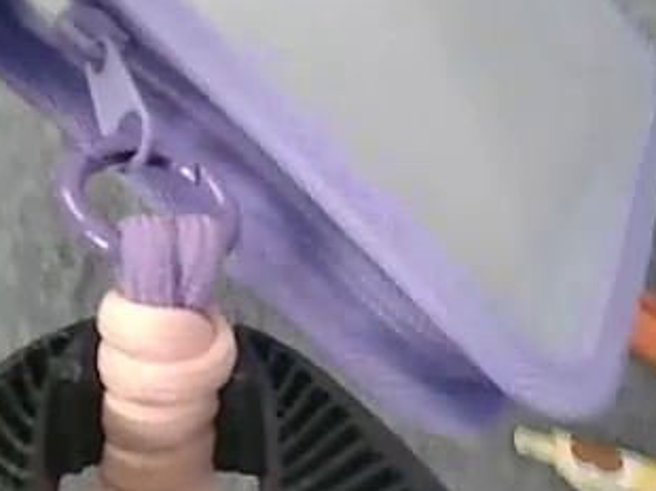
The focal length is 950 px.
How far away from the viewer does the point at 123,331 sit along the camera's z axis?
0.393 ft

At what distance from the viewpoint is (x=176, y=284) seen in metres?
0.121

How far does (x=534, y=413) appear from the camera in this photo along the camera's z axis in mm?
294

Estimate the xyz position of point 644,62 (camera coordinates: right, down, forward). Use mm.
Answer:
(100, -58, 313)

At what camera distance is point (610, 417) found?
0.971 feet

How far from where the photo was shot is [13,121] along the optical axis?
0.990 ft

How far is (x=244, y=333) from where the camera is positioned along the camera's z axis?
0.433 ft

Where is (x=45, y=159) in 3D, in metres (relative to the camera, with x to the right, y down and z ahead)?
(-0.091, -0.028, 0.300)

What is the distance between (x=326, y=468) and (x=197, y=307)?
1.18 inches

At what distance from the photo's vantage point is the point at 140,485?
0.407 ft

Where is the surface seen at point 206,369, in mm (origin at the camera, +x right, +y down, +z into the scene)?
(-15, 16, 121)

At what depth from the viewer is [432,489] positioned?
0.333 ft

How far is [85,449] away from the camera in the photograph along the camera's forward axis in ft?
0.392
